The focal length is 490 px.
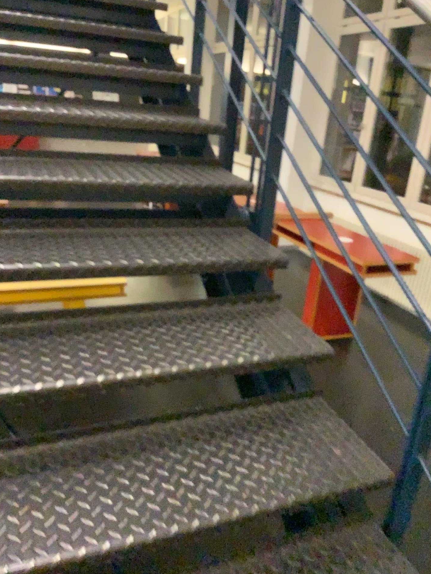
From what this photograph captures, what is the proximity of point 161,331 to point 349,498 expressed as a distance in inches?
28.4

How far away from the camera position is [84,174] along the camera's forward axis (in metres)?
1.65

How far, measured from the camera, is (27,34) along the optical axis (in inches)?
83.2

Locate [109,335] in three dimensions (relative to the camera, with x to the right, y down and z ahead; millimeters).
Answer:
(-278, 128, 1281)

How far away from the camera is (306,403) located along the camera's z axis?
4.55ft

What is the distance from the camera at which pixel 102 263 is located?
53.8 inches

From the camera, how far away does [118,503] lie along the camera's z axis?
0.99m

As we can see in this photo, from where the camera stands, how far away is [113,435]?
1164 millimetres

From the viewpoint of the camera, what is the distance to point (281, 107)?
67.1 inches

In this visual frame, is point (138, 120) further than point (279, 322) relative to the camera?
Yes

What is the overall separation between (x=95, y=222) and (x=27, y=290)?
214 centimetres

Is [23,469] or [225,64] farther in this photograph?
[225,64]

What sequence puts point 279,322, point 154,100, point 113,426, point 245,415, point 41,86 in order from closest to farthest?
point 113,426 < point 245,415 < point 279,322 < point 41,86 < point 154,100

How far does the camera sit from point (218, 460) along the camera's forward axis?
3.71 feet

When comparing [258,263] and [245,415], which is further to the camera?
[258,263]

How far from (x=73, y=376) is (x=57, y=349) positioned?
0.14 m

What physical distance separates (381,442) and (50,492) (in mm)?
2277

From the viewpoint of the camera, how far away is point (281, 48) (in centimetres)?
164

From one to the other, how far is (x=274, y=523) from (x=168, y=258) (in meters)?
0.74

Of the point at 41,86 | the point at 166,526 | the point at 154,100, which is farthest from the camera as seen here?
the point at 154,100

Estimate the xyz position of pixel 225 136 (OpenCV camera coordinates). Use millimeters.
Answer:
(38, -602, 1949)

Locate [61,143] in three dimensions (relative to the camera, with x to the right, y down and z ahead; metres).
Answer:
(-0.54, -0.51, 1.72)

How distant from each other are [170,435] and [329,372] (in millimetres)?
2563
